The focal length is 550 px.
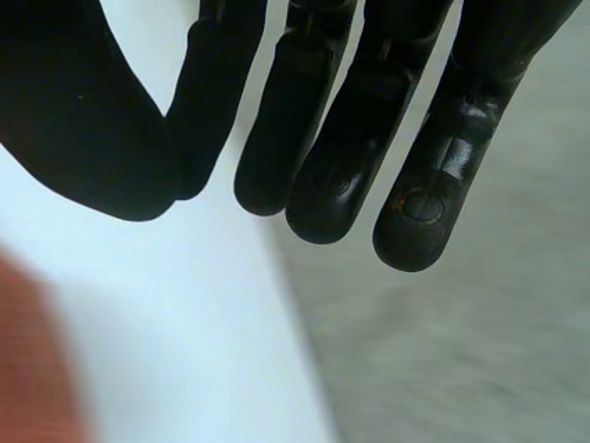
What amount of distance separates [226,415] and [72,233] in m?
0.173

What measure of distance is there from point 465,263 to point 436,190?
1.471 feet

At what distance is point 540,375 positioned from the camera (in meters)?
0.491

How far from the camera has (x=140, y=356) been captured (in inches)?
13.42

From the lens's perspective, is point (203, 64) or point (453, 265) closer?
point (203, 64)

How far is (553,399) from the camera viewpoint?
0.482m

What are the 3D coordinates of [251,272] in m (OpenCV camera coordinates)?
(-0.045, 0.053, 0.558)

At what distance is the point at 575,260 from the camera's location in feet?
1.659

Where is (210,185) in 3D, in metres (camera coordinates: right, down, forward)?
(-0.089, -0.037, 0.569)

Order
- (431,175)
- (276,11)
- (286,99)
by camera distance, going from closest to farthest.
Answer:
1. (431,175)
2. (286,99)
3. (276,11)

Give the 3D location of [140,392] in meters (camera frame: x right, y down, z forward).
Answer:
(-0.095, 0.105, 0.325)

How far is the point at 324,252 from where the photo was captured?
60.9cm

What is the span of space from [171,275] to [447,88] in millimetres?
330

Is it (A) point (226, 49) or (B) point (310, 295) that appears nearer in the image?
(A) point (226, 49)

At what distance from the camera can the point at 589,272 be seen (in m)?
0.498

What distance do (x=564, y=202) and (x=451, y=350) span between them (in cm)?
17.0

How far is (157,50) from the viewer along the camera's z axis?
2.094 feet

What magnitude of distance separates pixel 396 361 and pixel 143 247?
28.2 cm

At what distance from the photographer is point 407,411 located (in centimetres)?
52.8

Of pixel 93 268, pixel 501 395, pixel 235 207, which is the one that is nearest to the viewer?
pixel 93 268

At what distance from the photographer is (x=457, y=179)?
0.121 metres

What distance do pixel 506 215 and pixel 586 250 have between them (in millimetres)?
74

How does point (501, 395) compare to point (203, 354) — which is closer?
point (203, 354)
